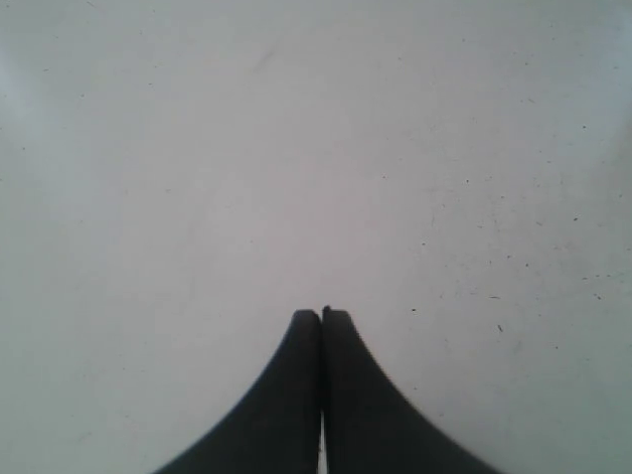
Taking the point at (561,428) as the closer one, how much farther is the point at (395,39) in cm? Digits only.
17.8

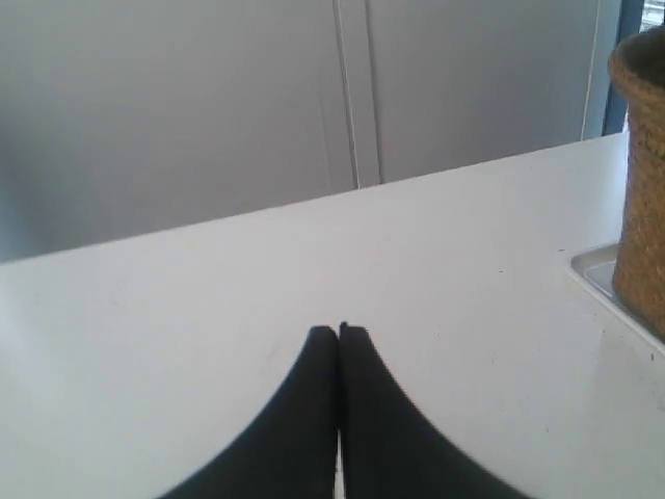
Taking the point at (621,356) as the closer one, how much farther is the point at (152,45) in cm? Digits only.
54.8

